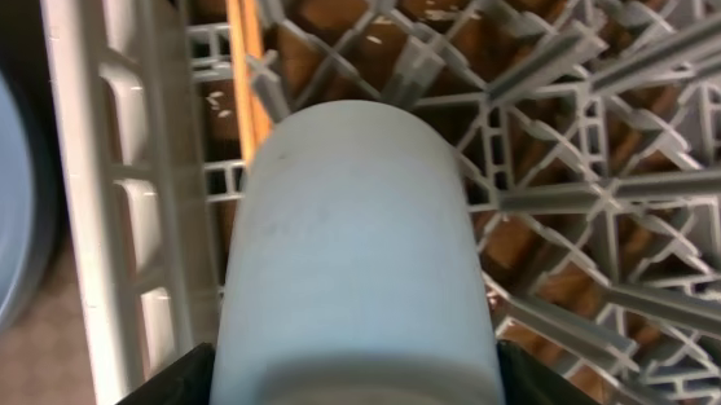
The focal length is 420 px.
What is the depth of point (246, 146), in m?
0.195
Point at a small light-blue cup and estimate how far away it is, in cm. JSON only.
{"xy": [356, 278], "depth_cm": 8.4}
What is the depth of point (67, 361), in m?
0.219
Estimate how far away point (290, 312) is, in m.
0.081
